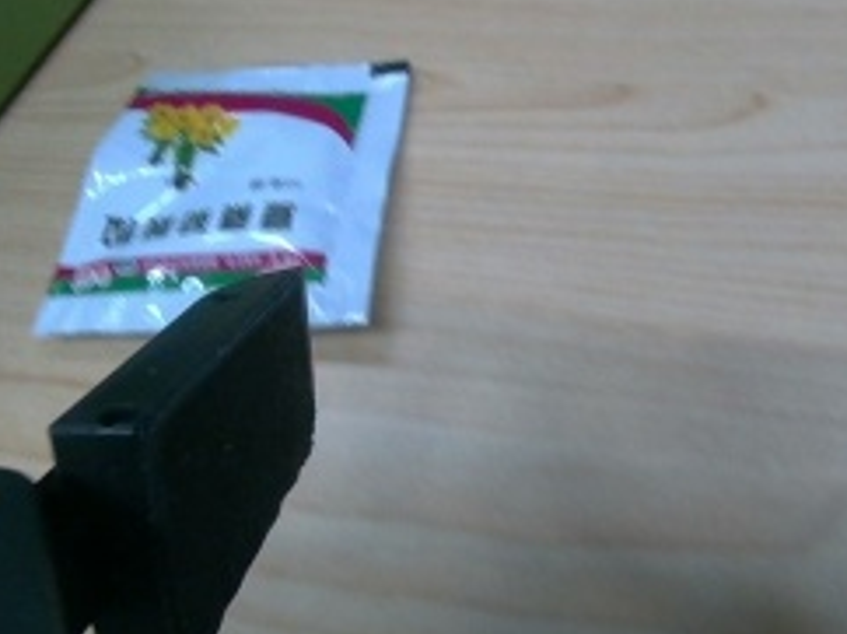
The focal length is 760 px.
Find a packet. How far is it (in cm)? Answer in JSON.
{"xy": [239, 176], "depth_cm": 16.7}
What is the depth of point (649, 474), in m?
0.13
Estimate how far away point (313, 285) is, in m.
0.15
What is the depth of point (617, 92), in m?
0.19
